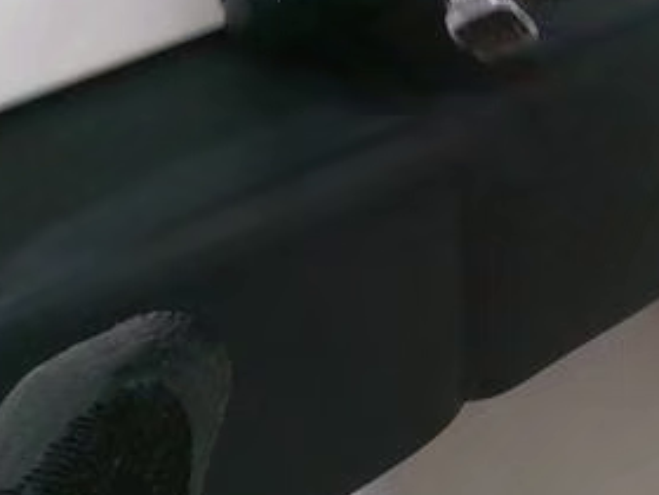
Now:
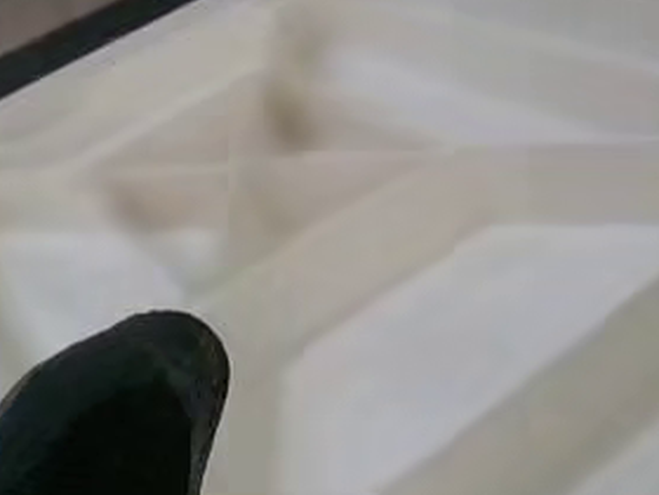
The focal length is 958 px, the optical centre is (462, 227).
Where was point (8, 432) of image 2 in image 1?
on the gripper
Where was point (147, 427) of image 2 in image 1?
on the gripper
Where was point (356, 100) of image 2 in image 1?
out of view
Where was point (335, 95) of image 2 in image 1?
out of view
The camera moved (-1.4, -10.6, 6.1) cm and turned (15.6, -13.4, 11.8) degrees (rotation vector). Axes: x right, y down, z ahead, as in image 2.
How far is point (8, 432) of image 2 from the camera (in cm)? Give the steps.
In image 1: it moves with the camera, so can't triangulate
Estimated depth ≈ 7.2 cm
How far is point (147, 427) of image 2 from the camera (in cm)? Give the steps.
In image 1: it moves with the camera, so can't triangulate
Estimated depth ≈ 8.3 cm
